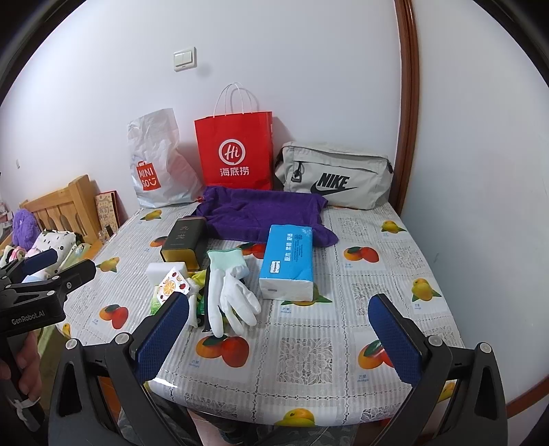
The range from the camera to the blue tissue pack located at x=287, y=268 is 13.6 inches.
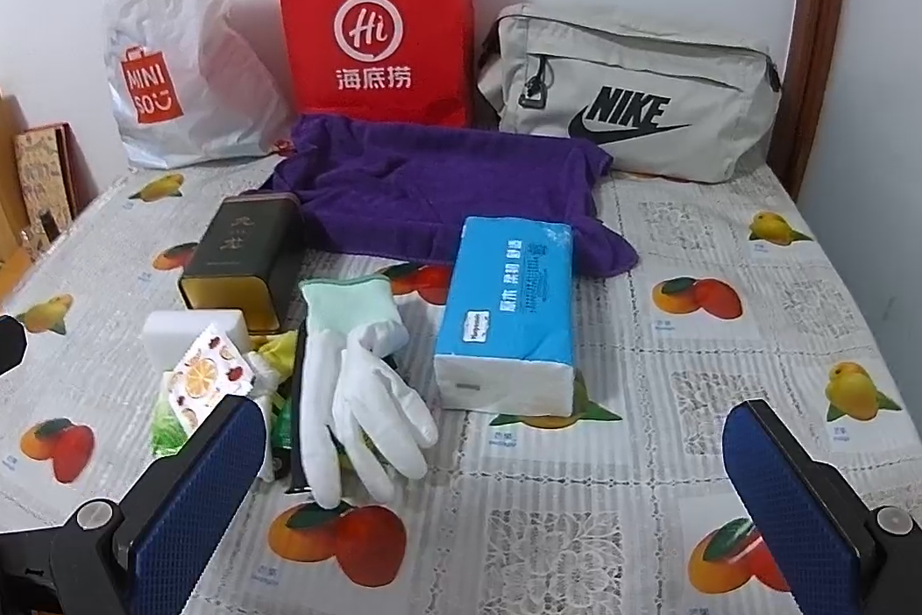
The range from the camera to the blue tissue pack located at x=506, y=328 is 13.5 inches.
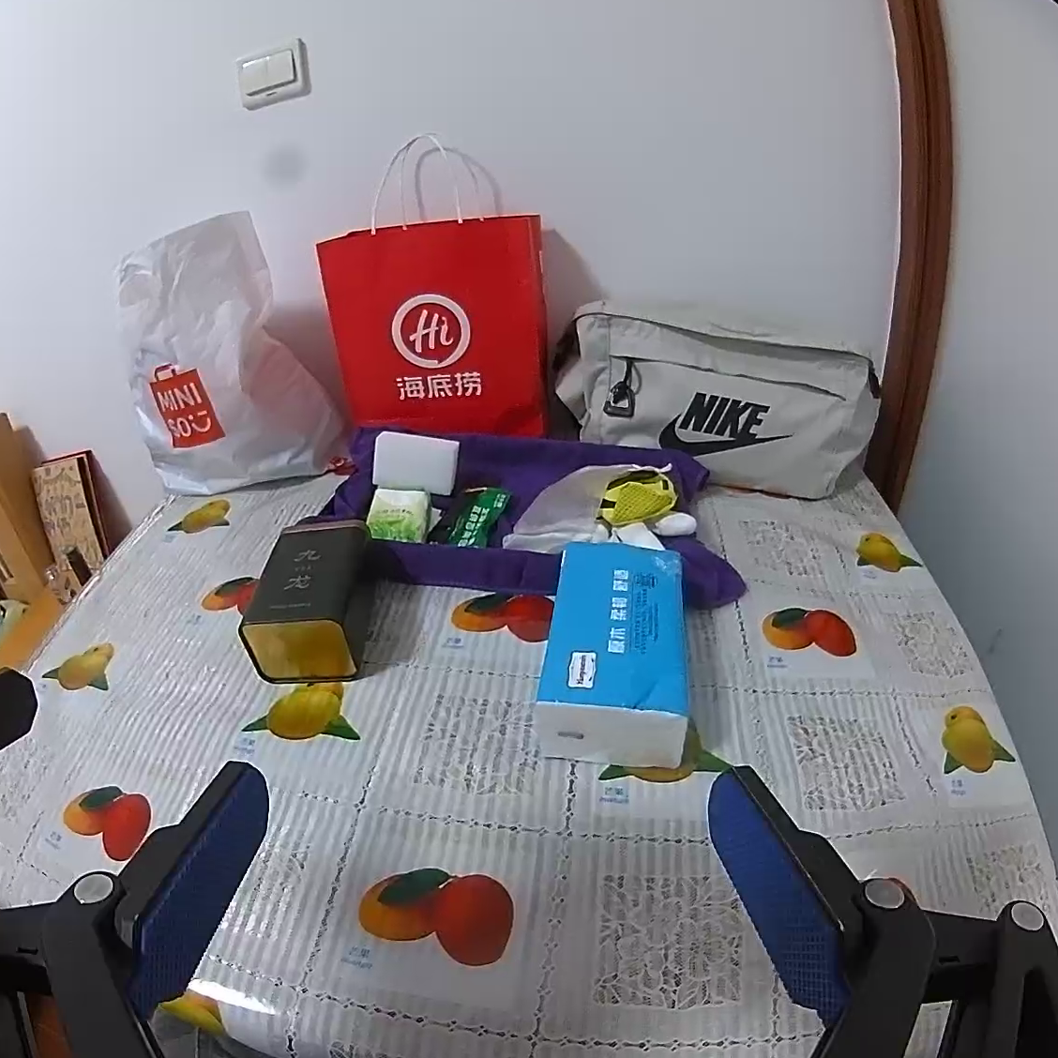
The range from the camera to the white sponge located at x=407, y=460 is 21.8 inches.
